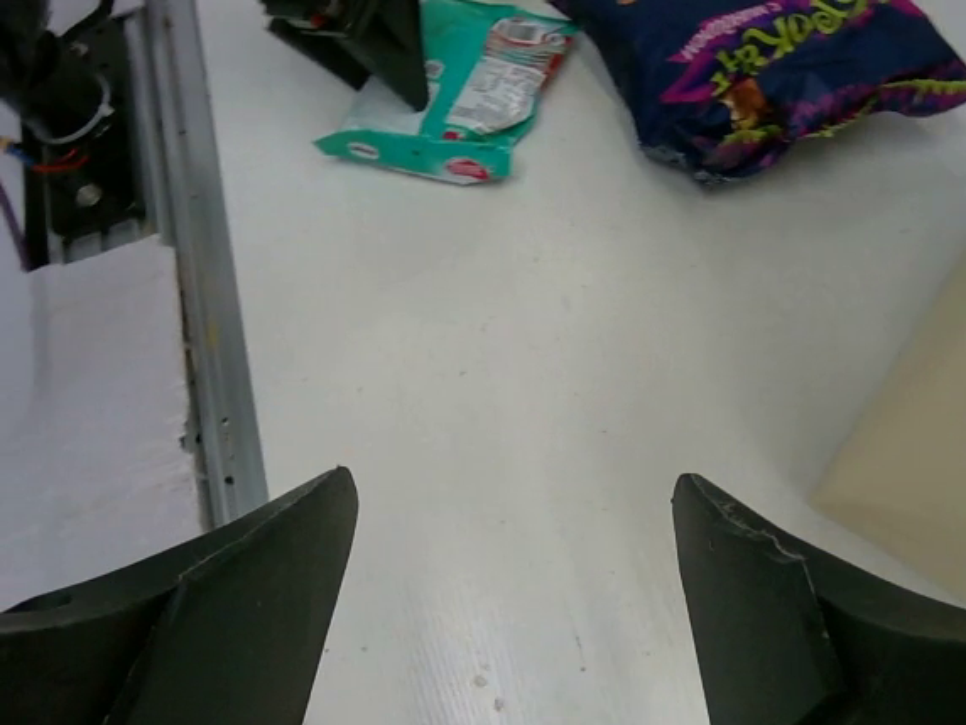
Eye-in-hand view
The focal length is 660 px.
Does the end effector need a leftward or rightward shift to align with the packet near <721, 80>?
Answer: In the photo, the packet near <721, 80> is found to the right of the gripper.
Still short of the packet near <721, 80> after the jaws advance 0.4m straight ahead?
Answer: no
